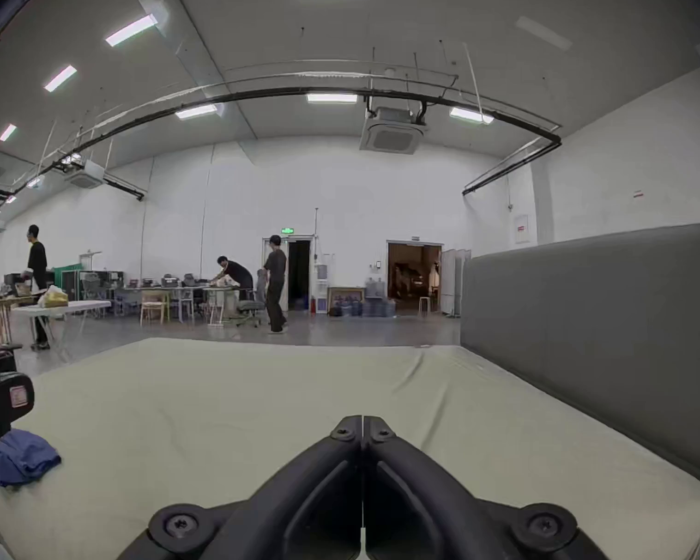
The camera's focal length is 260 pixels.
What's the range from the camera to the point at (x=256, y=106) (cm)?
~554.9 cm
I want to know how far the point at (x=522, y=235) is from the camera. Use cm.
~675.1 cm
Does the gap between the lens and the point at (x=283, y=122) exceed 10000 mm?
No
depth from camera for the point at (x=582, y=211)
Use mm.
~4953 mm
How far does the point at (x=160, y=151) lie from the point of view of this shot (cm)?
~669.4 cm
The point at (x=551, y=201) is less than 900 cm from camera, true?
Yes
